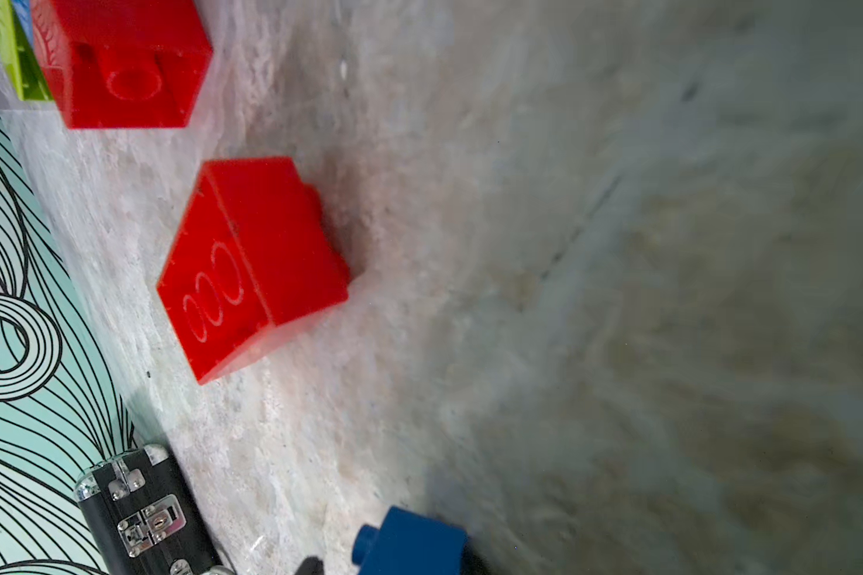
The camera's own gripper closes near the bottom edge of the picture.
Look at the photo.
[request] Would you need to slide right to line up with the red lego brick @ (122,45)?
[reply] no
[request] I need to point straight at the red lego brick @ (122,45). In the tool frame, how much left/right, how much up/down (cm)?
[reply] left: 5.8 cm and up: 10.4 cm
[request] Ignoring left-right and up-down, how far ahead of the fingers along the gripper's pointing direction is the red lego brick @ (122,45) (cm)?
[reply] approx. 4.1 cm
